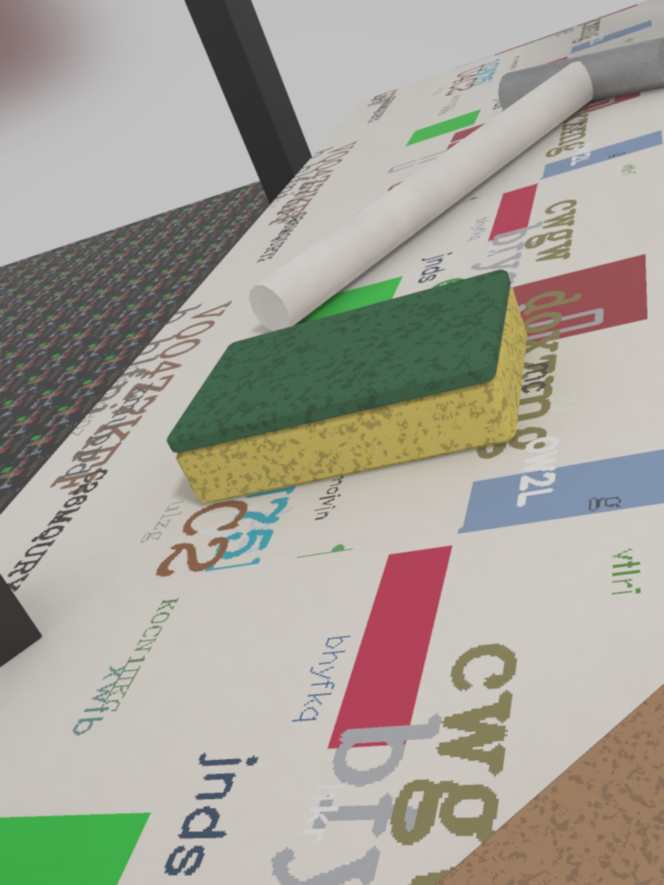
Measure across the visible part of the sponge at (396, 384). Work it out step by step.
Physical size ≈ 12.3 cm
Edges: (169, 446), (525, 349)
Size in the image = sqrt((525 - 169)^2 + (446 - 349)^2) = 369 px
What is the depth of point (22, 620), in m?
0.288
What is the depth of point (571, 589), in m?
0.223
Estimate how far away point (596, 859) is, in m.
0.113
